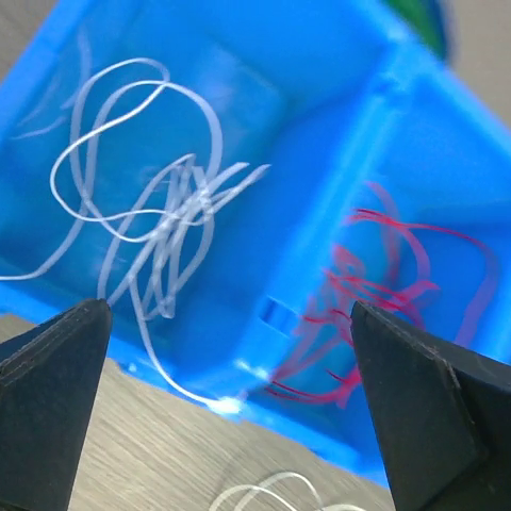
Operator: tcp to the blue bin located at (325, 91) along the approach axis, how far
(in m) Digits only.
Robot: 0.183
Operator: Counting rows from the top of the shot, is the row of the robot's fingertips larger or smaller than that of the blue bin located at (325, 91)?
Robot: larger
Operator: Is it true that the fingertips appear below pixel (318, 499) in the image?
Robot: no
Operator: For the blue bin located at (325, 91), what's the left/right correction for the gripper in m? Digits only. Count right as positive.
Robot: +0.062
